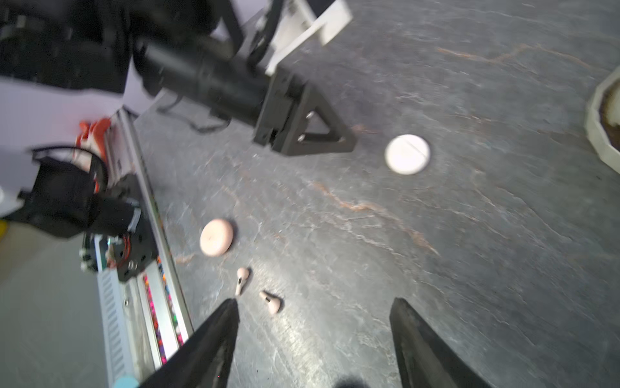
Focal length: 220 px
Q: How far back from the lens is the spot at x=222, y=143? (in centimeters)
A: Roughly 40 cm.
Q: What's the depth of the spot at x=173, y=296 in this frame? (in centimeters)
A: I'd estimate 32 cm.
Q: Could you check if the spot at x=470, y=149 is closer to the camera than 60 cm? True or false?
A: true
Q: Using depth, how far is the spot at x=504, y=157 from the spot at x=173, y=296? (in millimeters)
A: Somewhere around 468 mm.
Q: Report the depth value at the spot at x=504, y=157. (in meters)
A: Looks like 0.25 m.
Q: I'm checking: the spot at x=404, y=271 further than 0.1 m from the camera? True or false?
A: true
